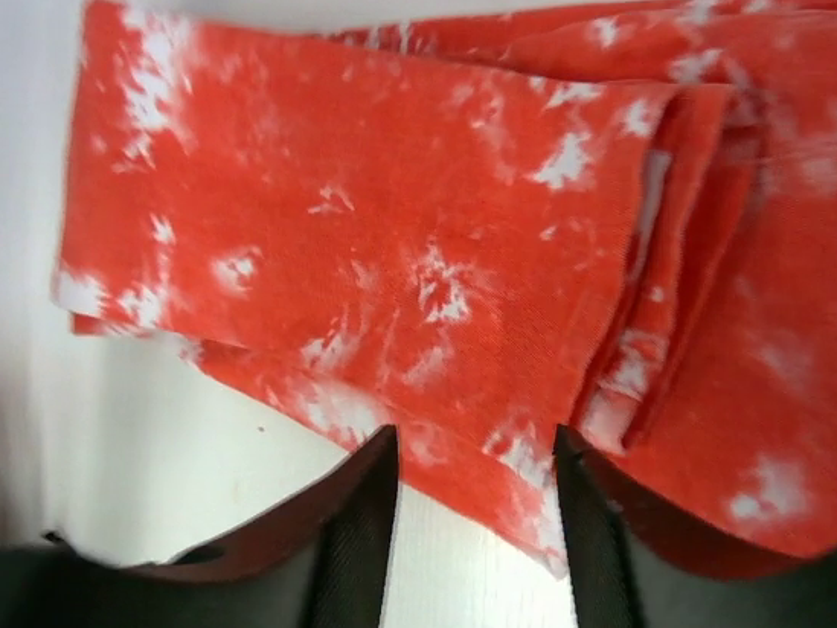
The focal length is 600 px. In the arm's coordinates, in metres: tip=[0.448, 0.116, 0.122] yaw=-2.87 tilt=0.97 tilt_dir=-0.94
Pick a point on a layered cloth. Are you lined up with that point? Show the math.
Layered cloth: pixel (455, 250)
Going straight down, the gripper lands at: (571, 418)
Offset right in the picture ≈ -0.054 m
Offset up in the picture ≈ 0.068 m
Picture right, in the arm's axes = (cos(yaw), sin(yaw)) = (cos(-2.87), sin(-2.87)) = (-0.963, -0.268)
Picture up, in the arm's axes = (-sin(yaw), cos(yaw)) = (0.268, -0.963)
Move = offset right * picture right + offset up * picture up = -0.054 * (-0.963, -0.268) + 0.068 * (0.268, -0.963) = (0.070, -0.051) m
New position = tip + move = (0.448, 0.116) + (0.070, -0.051) = (0.518, 0.065) m
Length of the move = sqrt(0.070^2 + (-0.051)^2) = 0.087 m
Lined up (within 0.02 m)? 0.087 >= 0.02, so no
